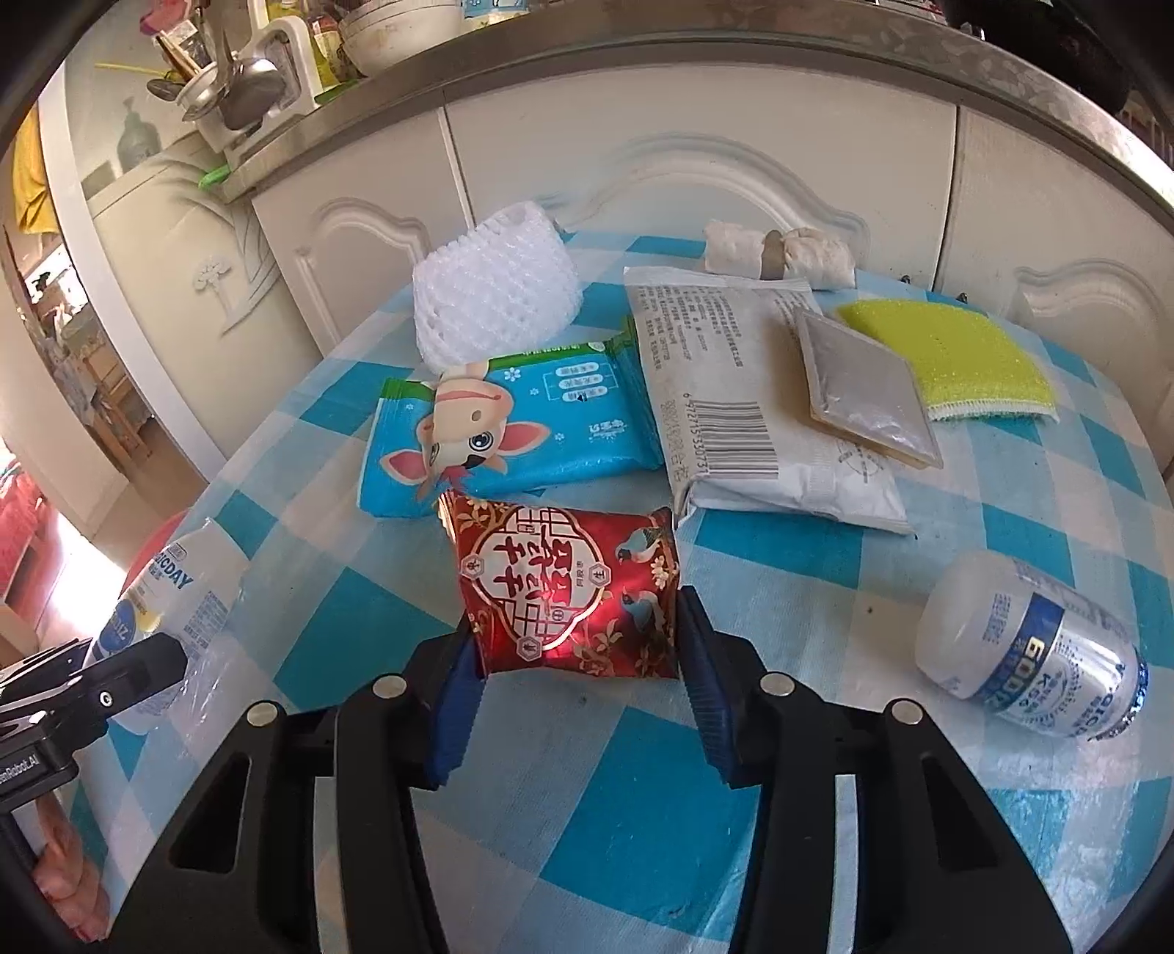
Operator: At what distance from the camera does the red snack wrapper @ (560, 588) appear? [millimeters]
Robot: The camera is separated from the red snack wrapper @ (560, 588) by 107 millimeters.
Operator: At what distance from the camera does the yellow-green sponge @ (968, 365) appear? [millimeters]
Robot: The camera is separated from the yellow-green sponge @ (968, 365) by 158 millimeters.
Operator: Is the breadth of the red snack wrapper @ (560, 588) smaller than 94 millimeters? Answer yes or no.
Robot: yes
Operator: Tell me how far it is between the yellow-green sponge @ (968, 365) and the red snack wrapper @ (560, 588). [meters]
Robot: The Euclidean distance from the yellow-green sponge @ (968, 365) to the red snack wrapper @ (560, 588) measures 0.217 meters.
